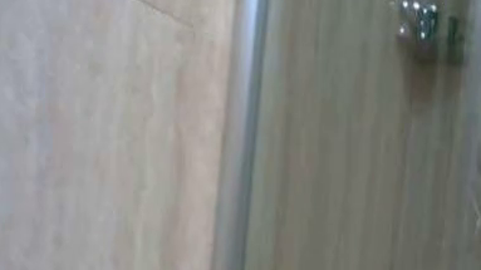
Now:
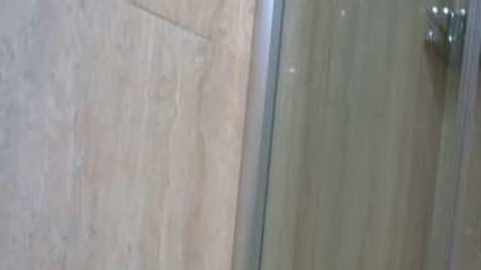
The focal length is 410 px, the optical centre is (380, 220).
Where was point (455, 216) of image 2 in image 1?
[460, 221]
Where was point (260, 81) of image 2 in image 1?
[243, 73]
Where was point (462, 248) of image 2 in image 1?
[467, 253]
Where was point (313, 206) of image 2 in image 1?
[303, 209]
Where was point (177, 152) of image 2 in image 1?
[154, 151]
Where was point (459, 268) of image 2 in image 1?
out of view
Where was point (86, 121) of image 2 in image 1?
[51, 114]
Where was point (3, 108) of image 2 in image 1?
out of view
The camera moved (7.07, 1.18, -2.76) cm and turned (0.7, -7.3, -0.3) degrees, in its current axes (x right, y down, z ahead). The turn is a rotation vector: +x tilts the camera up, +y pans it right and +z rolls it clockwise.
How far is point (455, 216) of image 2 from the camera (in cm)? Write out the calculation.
Same point in image 1: (460, 221)
Lens distortion: small
Corrected for the turn = (460, 221) rotated by (-0.7, 7.3, 0.3) degrees = (516, 227)
Disparity in x = 516 − 455 = 61 px
Pixels from centre = 516 − 380 = 136 px
Depth = (focal length × move right − pixels from centre × move ahead) ÷ disparity = (410 × 7.07 − 136 × (-2.76)) ÷ 61 = (2898.7 − (-375.36)) ÷ 61 = 3274.06 ÷ 61 = 53.7 cm
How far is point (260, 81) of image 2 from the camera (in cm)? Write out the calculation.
Same point in image 1: (243, 73)
Lens distortion: small, but non-square pixels can throw off triangulation
Estimated depth ≈ 68.1 cm
